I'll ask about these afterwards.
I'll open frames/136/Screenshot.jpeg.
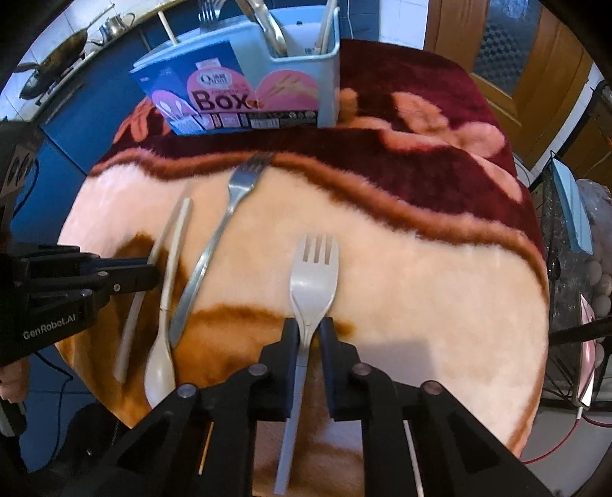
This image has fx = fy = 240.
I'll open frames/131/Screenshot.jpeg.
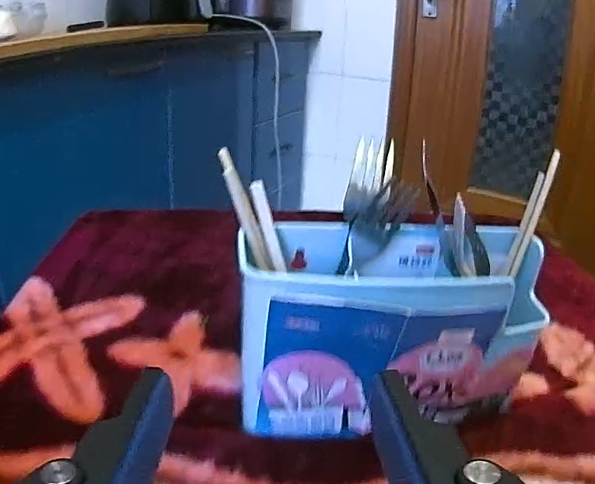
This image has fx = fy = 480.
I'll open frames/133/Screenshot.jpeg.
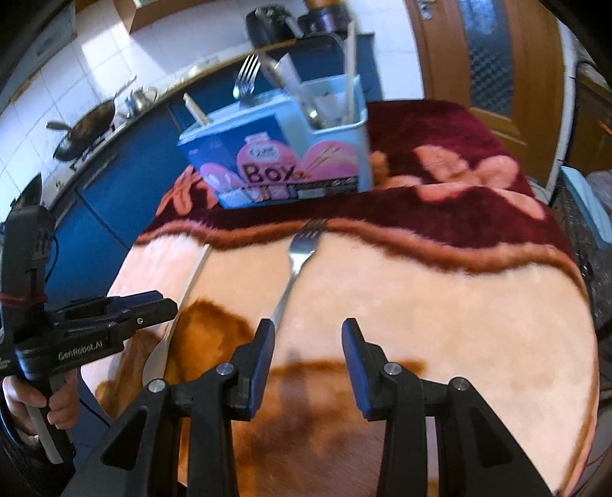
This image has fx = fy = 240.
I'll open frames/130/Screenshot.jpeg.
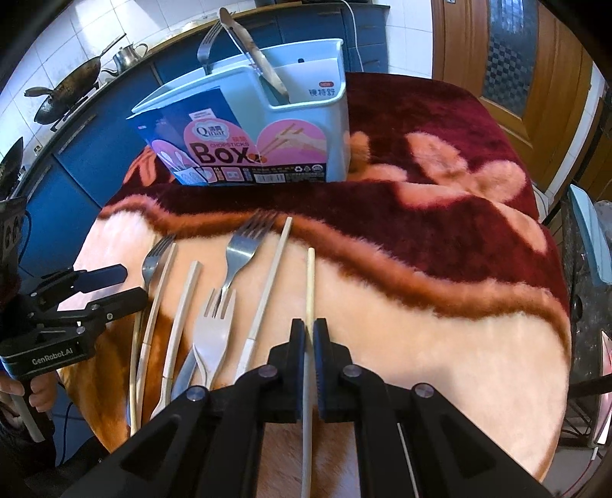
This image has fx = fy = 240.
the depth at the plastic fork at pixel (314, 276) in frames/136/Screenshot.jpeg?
13.0 cm.
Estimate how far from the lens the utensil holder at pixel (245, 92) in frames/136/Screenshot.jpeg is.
Close to 14.5 cm.
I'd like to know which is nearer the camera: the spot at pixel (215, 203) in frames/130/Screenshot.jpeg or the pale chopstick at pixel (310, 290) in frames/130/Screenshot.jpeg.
The pale chopstick at pixel (310, 290) in frames/130/Screenshot.jpeg is closest.
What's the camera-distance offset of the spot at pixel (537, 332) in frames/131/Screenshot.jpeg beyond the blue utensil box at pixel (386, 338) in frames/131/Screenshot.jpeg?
About 4.0 cm.
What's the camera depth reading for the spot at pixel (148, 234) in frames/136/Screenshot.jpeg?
Its depth is about 16.7 cm.
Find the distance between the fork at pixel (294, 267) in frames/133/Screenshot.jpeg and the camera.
It's 18.6 cm away.
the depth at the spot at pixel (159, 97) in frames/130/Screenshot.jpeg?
About 11.7 cm.
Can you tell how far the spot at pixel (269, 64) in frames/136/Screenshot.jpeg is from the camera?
The camera is 12.3 cm from the spot at pixel (269, 64) in frames/136/Screenshot.jpeg.
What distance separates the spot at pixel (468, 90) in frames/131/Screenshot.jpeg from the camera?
Somewhere near 141.5 cm.
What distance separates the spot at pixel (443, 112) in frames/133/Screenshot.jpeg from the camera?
Approximately 29.5 cm.
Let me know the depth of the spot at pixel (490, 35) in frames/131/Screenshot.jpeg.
Approximately 131.9 cm.
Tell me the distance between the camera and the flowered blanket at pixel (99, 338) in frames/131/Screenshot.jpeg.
I'd say 33.6 cm.
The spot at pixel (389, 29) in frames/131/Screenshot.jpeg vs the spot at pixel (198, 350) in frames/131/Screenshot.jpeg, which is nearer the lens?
That would be the spot at pixel (198, 350) in frames/131/Screenshot.jpeg.
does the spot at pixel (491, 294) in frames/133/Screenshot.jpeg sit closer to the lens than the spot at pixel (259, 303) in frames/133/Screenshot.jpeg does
Yes
